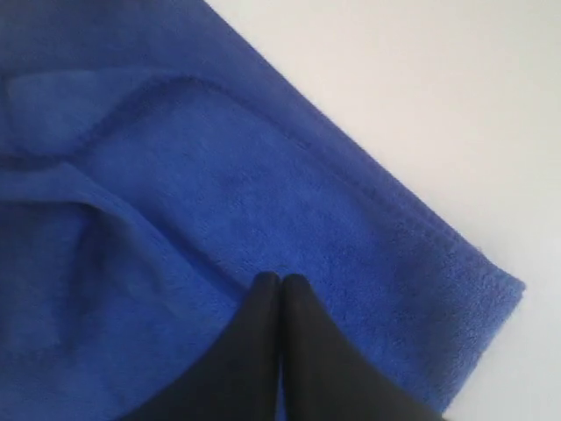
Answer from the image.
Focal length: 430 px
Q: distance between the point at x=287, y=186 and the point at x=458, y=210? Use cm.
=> 7.9
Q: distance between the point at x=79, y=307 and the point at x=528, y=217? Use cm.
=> 21.1
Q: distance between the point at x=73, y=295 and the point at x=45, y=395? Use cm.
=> 4.4
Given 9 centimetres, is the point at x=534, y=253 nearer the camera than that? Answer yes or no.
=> no
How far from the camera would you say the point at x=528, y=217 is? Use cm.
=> 19.7
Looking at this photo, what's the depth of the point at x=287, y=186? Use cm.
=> 20.8
